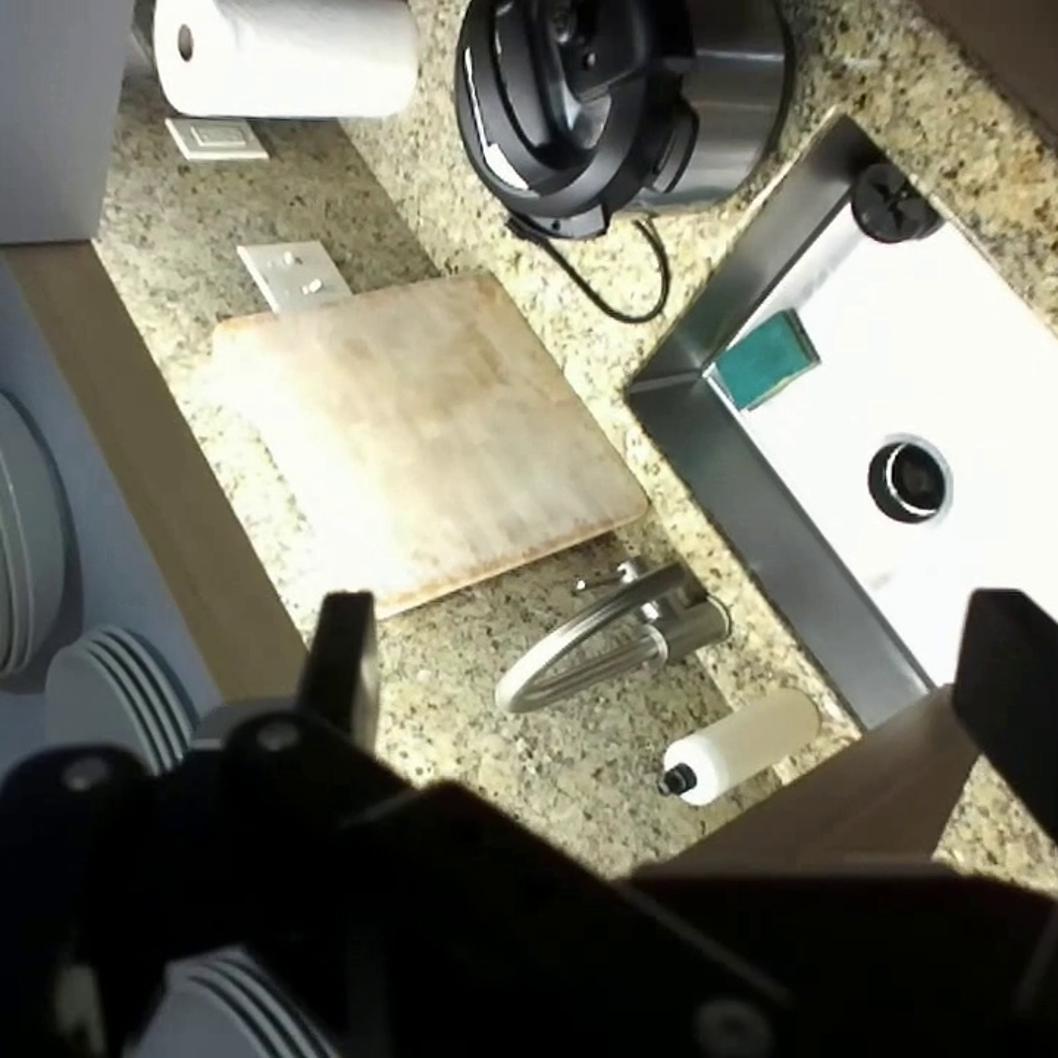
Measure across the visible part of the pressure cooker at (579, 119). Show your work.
Real span ≈ 28.3 cm
Edge pixels: (457, 119), (781, 119)
Span in the image = 781 - 457 = 324 px
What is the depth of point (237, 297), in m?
1.223
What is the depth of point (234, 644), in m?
0.661
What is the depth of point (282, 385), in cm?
112.5
